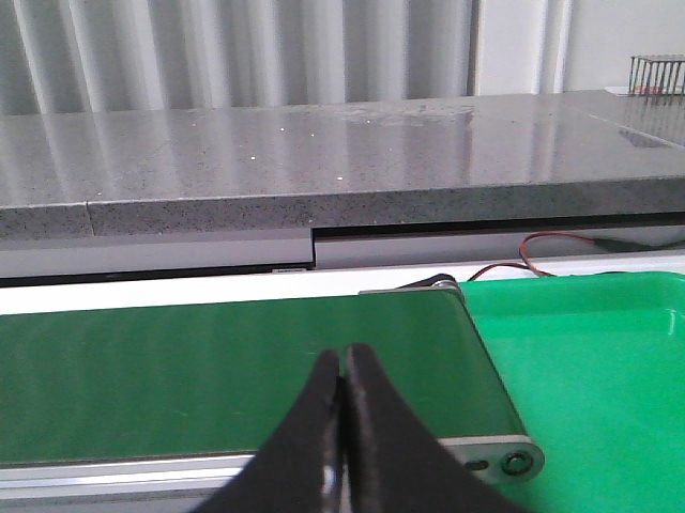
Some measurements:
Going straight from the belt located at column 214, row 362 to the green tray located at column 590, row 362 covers 28.4cm.
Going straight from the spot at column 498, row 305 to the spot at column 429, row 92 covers 69.6cm.
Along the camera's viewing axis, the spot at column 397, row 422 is 8.1cm out.
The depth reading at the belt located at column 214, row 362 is 32.7cm.
